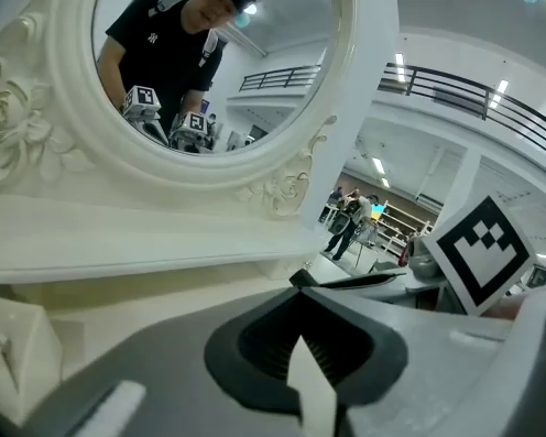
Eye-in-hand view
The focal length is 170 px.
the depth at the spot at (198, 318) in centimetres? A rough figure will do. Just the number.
7
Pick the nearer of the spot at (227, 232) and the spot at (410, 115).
spot at (227, 232)
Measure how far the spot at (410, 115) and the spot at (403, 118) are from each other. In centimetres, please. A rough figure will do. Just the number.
11
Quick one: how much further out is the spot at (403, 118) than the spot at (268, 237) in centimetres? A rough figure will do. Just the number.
133
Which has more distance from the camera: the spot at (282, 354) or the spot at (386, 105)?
spot at (386, 105)
